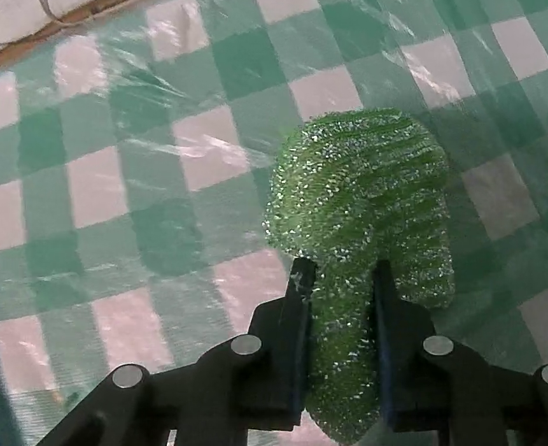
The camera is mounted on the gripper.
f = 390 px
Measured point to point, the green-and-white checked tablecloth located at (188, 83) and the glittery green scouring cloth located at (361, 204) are 11.8 centimeters apart.
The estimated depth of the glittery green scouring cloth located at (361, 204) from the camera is 10.1 centimeters.
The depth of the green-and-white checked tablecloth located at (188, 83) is 17.7 centimeters.
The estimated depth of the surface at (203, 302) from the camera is 16.2 centimeters.
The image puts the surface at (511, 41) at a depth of 16.5 centimeters.
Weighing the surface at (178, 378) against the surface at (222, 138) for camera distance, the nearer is the surface at (178, 378).
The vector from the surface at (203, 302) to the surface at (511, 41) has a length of 20.3 centimeters.
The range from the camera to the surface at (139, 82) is 17.8 centimeters.
